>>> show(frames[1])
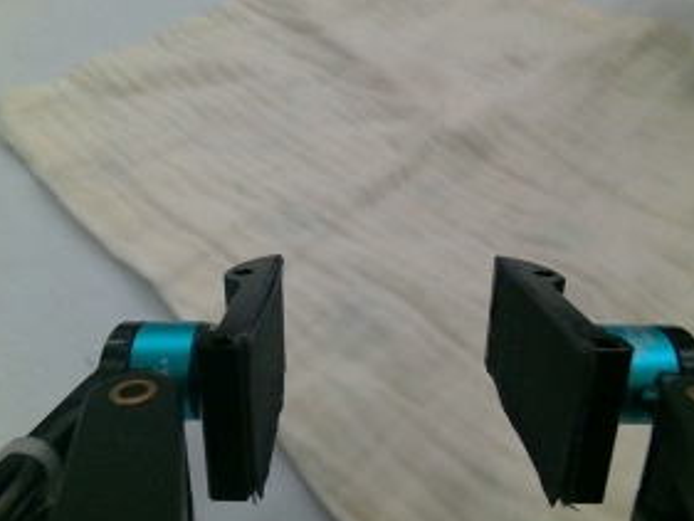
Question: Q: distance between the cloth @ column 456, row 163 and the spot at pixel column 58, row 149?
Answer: 6.5 in

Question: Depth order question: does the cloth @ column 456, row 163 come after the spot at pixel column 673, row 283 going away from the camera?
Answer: yes

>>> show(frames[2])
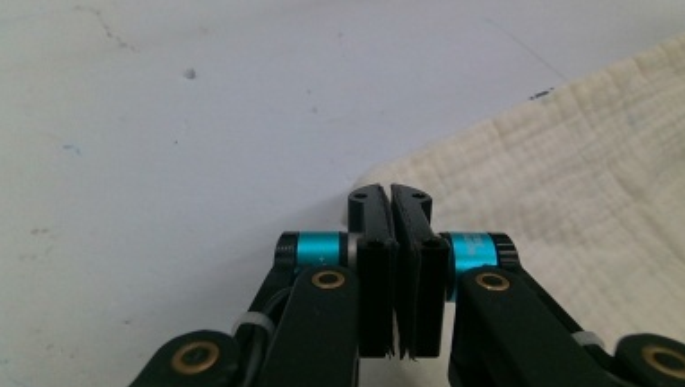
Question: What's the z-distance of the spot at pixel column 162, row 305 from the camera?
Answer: 4.7 in

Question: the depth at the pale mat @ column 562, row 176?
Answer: 7.2 in

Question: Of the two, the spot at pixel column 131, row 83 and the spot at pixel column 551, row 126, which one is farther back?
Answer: the spot at pixel column 551, row 126

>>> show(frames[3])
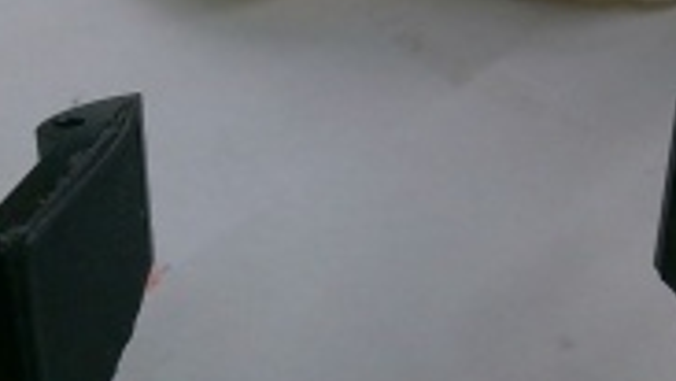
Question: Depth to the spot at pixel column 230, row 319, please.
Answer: 6.5 in

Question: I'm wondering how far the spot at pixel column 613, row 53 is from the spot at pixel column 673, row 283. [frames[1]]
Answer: 6.2 in

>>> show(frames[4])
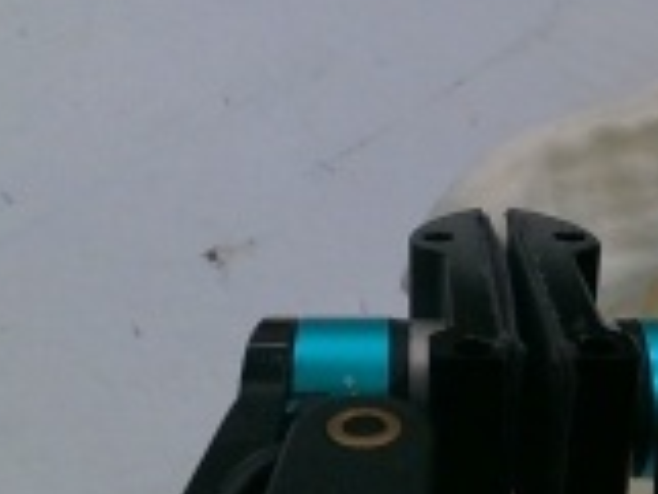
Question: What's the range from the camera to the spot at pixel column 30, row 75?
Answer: 10.5 in

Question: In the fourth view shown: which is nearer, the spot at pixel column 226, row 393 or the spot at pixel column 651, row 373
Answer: the spot at pixel column 651, row 373

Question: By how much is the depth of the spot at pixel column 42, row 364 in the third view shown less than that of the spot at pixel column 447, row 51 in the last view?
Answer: 8.2 in

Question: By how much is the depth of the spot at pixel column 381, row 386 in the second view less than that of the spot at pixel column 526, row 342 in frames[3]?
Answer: 1.8 in

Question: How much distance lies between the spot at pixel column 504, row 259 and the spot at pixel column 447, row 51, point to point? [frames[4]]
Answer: 7.2 in

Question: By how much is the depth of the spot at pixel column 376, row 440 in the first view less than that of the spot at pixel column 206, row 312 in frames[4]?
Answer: 2.6 in

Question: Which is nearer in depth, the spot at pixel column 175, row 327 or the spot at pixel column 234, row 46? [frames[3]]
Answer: the spot at pixel column 175, row 327

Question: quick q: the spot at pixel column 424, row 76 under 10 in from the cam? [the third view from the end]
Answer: yes

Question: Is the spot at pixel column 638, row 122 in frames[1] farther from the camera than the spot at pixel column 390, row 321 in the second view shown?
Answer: yes

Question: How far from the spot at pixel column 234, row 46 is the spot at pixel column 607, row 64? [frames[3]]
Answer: 3.9 in

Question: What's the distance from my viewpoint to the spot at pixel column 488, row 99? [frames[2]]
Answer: 8.2 in

